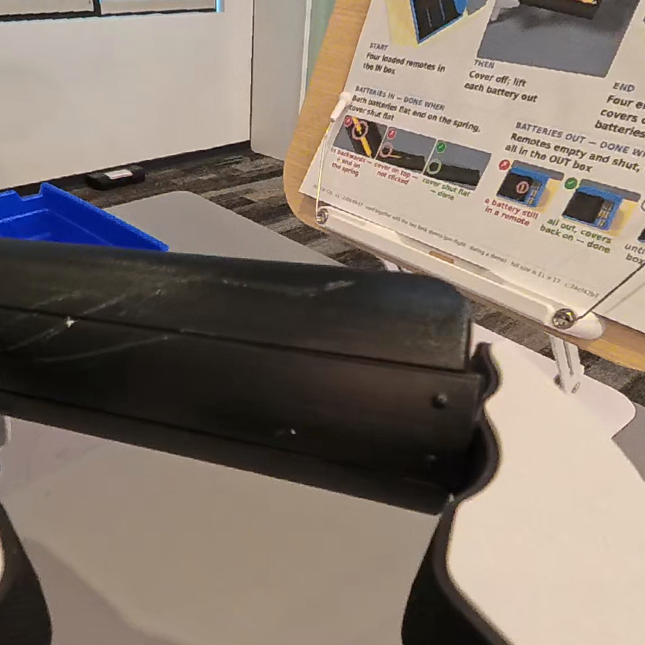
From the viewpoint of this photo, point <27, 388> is 12.5 centimeters away.
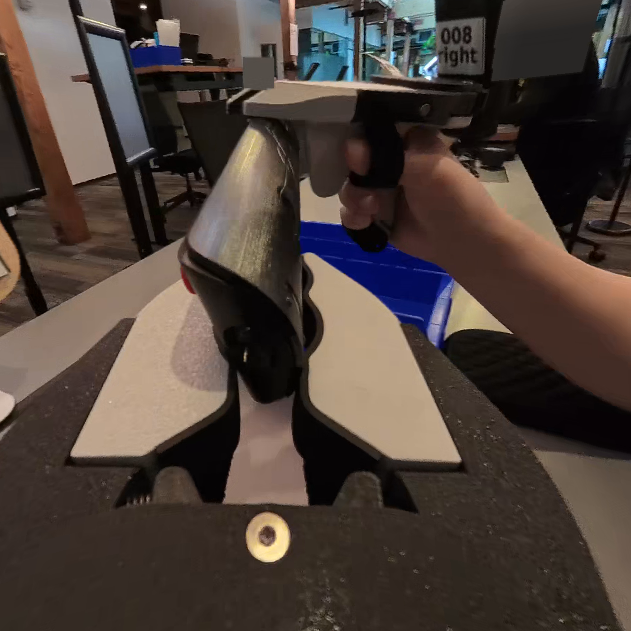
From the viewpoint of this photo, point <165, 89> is 202.7 centimeters away.
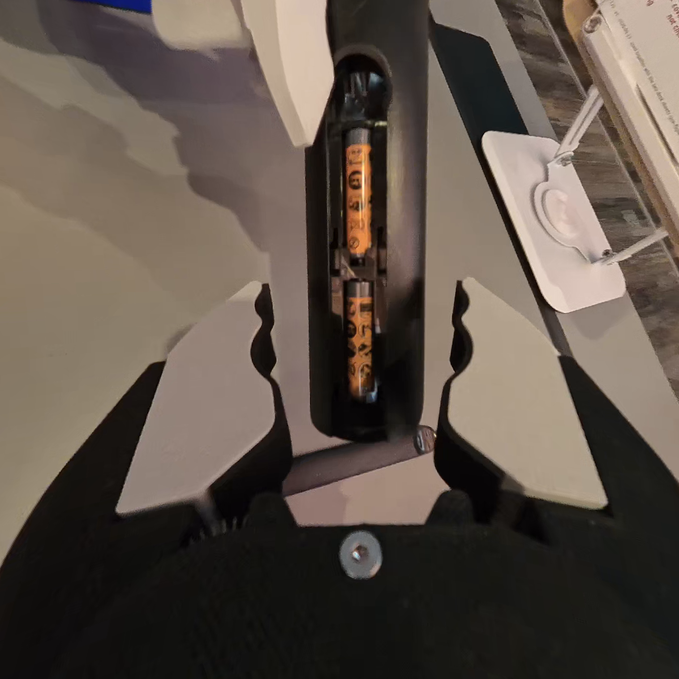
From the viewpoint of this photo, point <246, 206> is 25.6 centimeters away.
